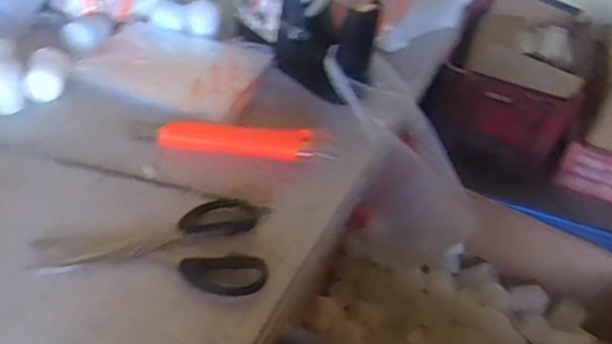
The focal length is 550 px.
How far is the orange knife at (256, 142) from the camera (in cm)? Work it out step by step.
Opposite edges: (156, 137), (329, 150)
Real size parallel to the image plane ~ 15.5 cm
Size in pixels = sqrt((329 - 156)**2 + (150 - 137)**2) = 173 px
Depth = focal length * real size / size in pixels = 550 * 15.5 / 173 = 49.3 cm
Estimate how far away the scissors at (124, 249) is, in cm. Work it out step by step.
Opposite edges: (30, 244), (268, 273)
Real size parallel to the image plane ~ 17.8 cm
Size in pixels = sqrt((268 - 30)**2 + (273 - 244)**2) = 240 px
Depth = focal length * real size / size in pixels = 550 * 17.8 / 240 = 40.8 cm
